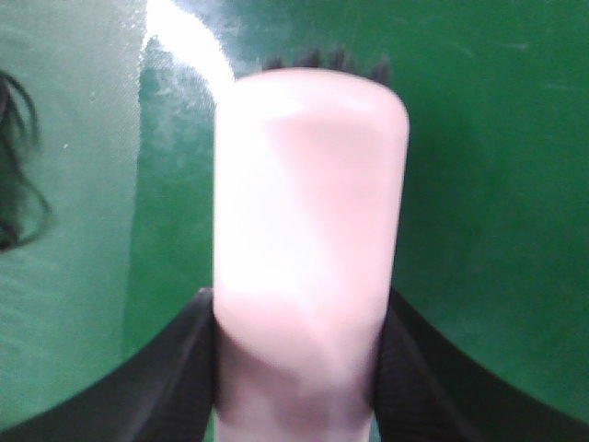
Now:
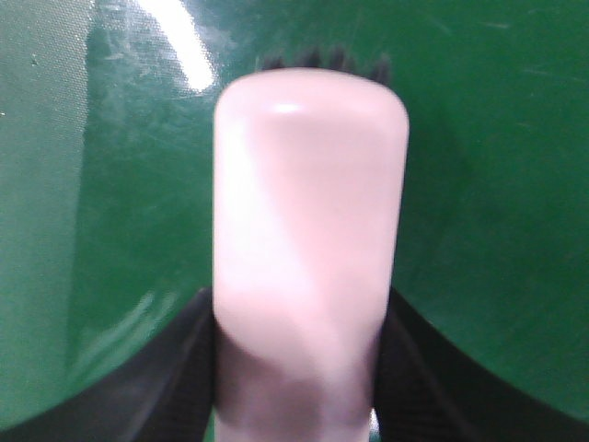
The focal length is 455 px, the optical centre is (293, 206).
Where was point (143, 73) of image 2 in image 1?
[189, 105]
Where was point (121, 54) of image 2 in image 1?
[170, 89]
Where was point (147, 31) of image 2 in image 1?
[192, 69]
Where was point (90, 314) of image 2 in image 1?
[144, 326]
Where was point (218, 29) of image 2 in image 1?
[256, 61]
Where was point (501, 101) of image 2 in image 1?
[524, 115]
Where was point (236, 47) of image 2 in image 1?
hidden
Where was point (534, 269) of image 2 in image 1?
[566, 275]
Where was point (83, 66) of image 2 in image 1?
[136, 101]
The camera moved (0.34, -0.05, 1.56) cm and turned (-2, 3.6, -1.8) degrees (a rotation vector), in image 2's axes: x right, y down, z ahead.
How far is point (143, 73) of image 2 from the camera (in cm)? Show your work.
Same point in image 1: (189, 105)
Lens distortion: small
With the camera's turn undone = (189, 105) rotated by (2, -3.6, 1.8) degrees = (161, 83)
Parallax in x = 161 - 143 = 18 px
Pixels from centre = 161 - 293 = -132 px
Depth = (focal length × move right - pixels from centre × move ahead) / parallax = (455 × 0.34 - (-132) × 1.56) / 18 = (154.7 - (-205.92)) / 18 = 360.62 / 18 = 20.0 cm
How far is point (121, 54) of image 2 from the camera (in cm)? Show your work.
Same point in image 1: (170, 89)
Lens distortion: small
With the camera's turn undone = (170, 89) rotated by (2, -3.6, 1.8) degrees = (141, 65)
Parallax in x = 141 - 121 = 20 px
Pixels from centre = 141 - 293 = -152 px
Depth = (focal length × move right - pixels from centre × move ahead) / parallax = (455 × 0.34 - (-152) × 1.56) / 20 = (154.7 - (-237.12)) / 20 = 391.82 / 20 = 19.6 cm
